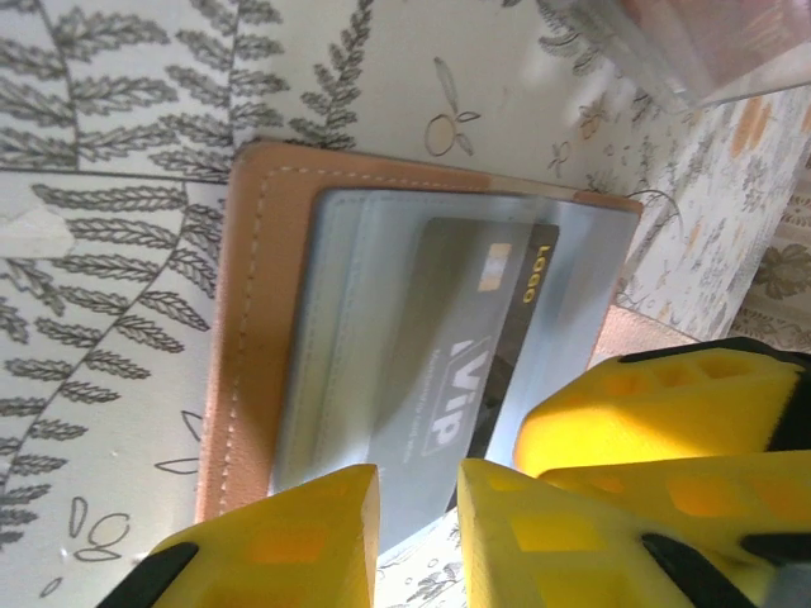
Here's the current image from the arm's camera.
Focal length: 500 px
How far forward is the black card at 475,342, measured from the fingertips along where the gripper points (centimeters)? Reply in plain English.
The axial distance from the jaws to the black card at 475,342 is 3.5 cm.
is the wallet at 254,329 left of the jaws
yes
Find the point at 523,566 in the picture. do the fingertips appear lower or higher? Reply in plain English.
In the picture, the fingertips appear higher than the point at 523,566.
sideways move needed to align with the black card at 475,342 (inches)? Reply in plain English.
For the fingers to line up with the black card at 475,342, the hand should shift 0.6 in right.
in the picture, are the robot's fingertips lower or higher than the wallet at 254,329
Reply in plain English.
The robot's fingertips are lower in the picture.
